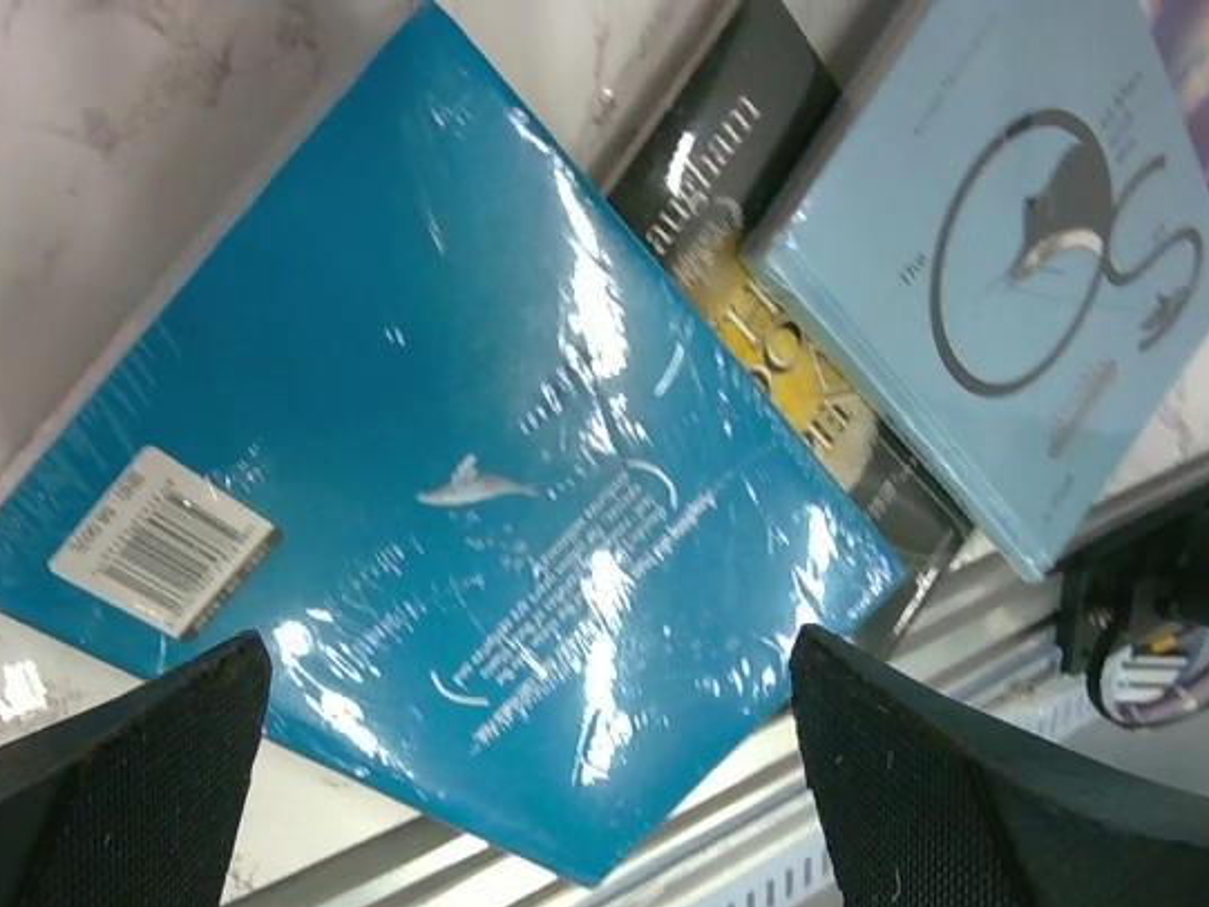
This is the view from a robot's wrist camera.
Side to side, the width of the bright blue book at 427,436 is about 14.5 centimetres.
